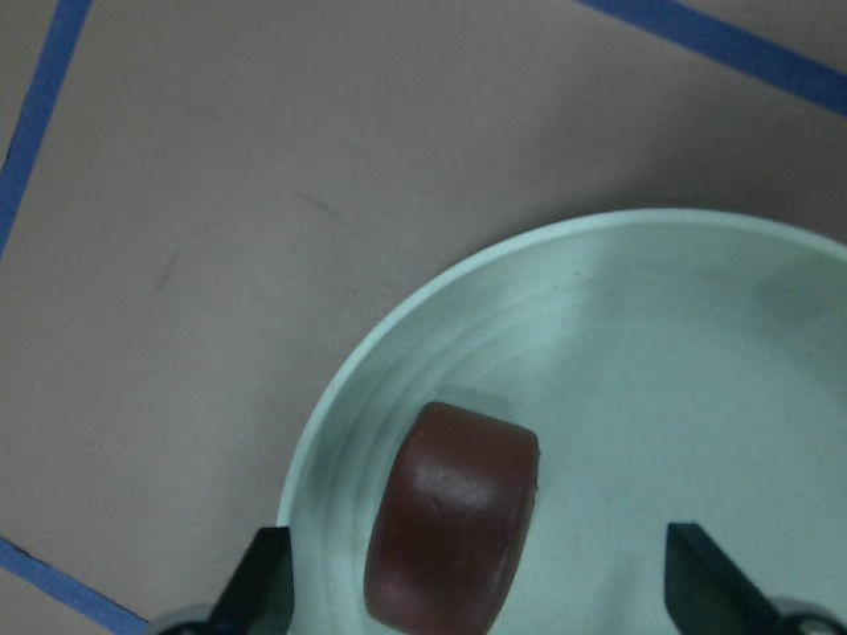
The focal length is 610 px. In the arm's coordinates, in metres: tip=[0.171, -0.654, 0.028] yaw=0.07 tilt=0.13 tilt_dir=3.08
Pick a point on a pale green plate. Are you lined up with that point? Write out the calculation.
Pale green plate: at (666, 344)
Going straight down, the gripper lands at: (474, 539)
Offset right in the image ~ 0.053 m
Offset up in the image ~ 0.049 m
Image right, in the arm's axes = (cos(yaw), sin(yaw)) = (cos(0.07), sin(0.07)) = (0.998, 0.070)
Image up, in the arm's axes = (-sin(yaw), cos(yaw)) = (-0.070, 0.998)
Move = offset right * image right + offset up * image up = 0.053 * (0.998, 0.070) + 0.049 * (-0.070, 0.998) = (0.049, 0.053) m
Target = tip + move = (0.171, -0.654) + (0.049, 0.053) = (0.220, -0.601) m
Length of the move = sqrt(0.049**2 + 0.053**2) = 0.072 m
Lined up (within 0.02 m)? 0.072 >= 0.02, so no
